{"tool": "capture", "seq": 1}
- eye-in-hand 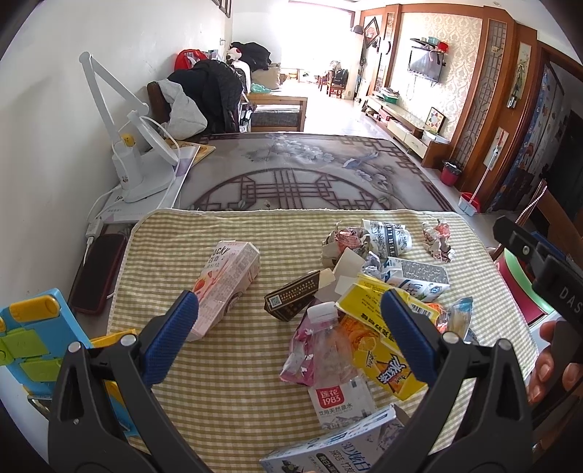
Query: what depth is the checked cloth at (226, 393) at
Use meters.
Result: 0.20 m
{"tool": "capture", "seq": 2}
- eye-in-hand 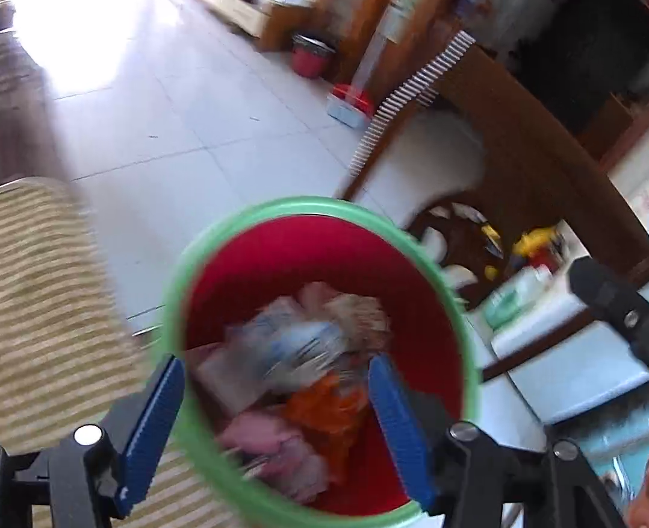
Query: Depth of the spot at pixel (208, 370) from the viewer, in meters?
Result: 0.28 m
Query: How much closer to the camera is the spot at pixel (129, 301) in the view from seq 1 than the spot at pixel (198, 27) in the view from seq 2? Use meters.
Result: 1.86 m
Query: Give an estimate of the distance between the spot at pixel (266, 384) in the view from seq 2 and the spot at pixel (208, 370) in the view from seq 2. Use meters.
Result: 0.05 m
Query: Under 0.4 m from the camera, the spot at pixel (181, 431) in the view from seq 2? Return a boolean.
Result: true
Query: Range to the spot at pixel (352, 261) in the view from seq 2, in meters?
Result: 0.33 m
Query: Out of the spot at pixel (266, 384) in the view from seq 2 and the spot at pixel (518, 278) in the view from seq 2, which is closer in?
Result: the spot at pixel (266, 384) in the view from seq 2
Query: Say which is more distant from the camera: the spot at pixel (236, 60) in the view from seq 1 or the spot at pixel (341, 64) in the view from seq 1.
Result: the spot at pixel (341, 64) in the view from seq 1
